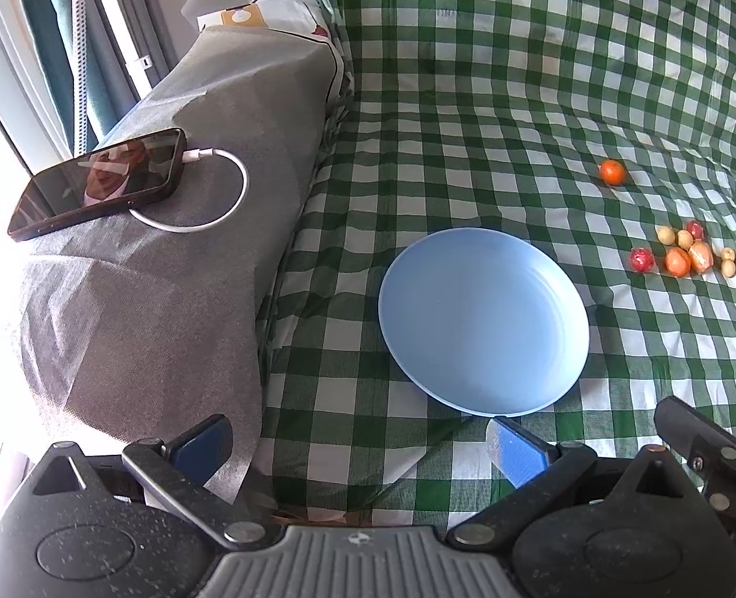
Camera distance of the grey woven cover at <162, 299>? Roughly is fine. Don't use digits. Answer: twenty-one centimetres
Could you check if the glossy black phone at <97, 181> is closer to the camera than 10 centimetres? (Y/N) Answer: N
Please determine whether the spot at <269, 232> is closer to the camera than the spot at <515, 213>. (Y/N) Answer: Y
the depth at the spot at <202, 151>? Roughly is fine. Don't use digits. Answer: twenty-four centimetres
Please determine how far apart the glossy black phone at <97, 181> and the grey woven cover at <162, 299> are. Roughly is fine. Don't use digits. Answer: eleven centimetres
Estimate, in the real 3D scene, the distance from the spot at <202, 151> to the spot at <269, 232>. Roughly is fine. Don't use digits. Answer: nine centimetres
Hey, which is nearer the camera, the spot at <154, 33> or the spot at <575, 344>? Answer: the spot at <575, 344>
nearer the camera? the spot at <589, 234> or the spot at <523, 400> Answer: the spot at <523, 400>
